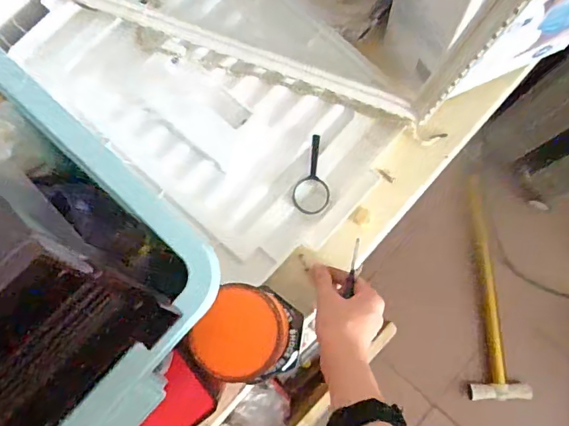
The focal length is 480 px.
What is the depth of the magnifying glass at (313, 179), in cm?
56.4
